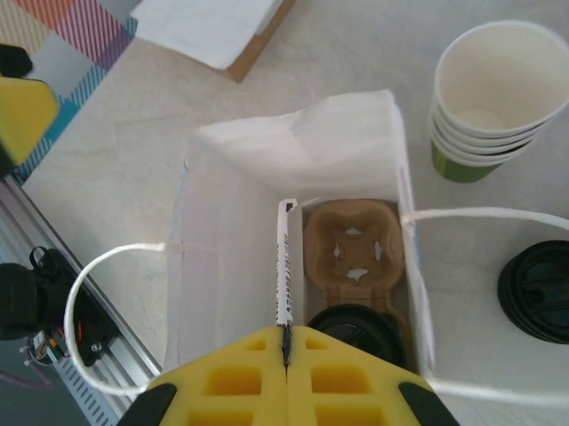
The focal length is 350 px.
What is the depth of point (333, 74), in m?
0.478
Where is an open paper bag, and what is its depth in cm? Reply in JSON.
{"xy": [222, 222], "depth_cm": 24.5}
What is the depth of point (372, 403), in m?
0.057
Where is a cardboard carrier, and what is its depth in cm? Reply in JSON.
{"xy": [351, 248], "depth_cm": 42.0}
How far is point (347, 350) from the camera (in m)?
0.075
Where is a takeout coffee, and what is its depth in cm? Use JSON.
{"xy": [356, 324], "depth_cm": 28.1}
